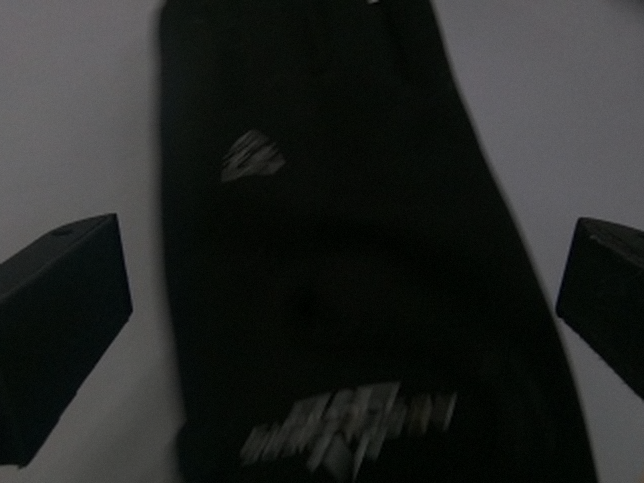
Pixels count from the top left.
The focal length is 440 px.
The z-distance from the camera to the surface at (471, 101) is 18.5 centimeters.
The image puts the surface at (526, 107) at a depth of 18.7 centimeters.
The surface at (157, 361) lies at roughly 13.1 centimeters from the camera.
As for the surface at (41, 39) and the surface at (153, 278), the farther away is the surface at (41, 39).
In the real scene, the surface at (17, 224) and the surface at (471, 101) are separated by 17.7 centimeters, point to point.
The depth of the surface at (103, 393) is 12.6 centimeters.
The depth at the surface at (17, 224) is 14.2 centimeters.
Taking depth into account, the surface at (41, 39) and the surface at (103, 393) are 14.1 centimeters apart.
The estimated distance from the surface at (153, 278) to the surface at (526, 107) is 16.5 centimeters.
